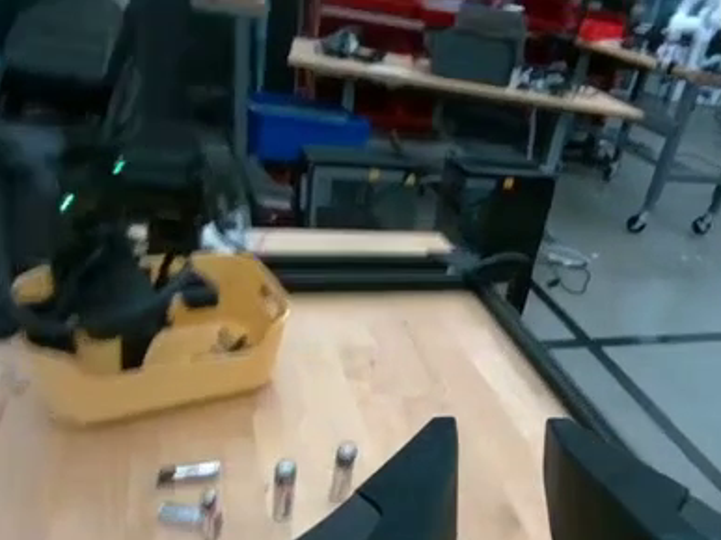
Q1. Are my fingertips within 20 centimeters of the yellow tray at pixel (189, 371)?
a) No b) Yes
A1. a)

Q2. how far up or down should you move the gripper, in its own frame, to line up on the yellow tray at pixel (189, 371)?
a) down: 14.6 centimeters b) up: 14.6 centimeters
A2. a)

